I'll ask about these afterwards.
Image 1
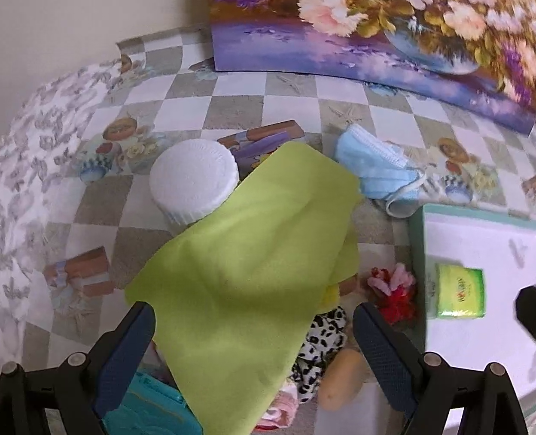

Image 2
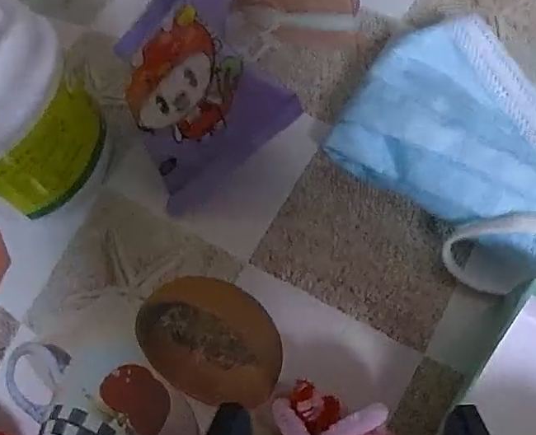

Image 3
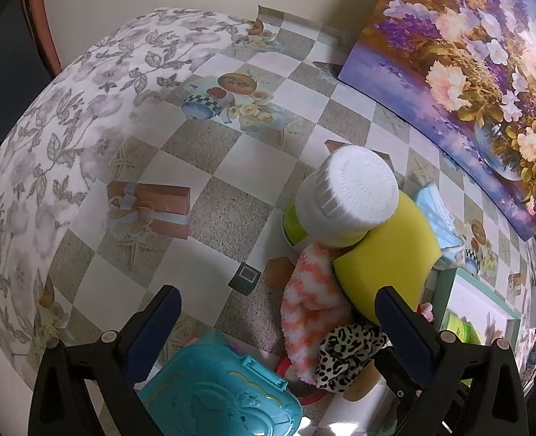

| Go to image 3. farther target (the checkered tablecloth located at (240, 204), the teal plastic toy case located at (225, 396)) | checkered tablecloth |
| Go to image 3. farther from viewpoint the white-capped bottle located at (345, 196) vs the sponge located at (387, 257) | sponge |
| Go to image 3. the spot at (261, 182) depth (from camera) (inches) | 9 |
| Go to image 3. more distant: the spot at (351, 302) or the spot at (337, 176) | spot at (351, 302) |
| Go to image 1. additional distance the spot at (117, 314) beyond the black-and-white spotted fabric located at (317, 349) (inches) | 2 |
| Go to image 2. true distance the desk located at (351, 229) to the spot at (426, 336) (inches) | 2 |
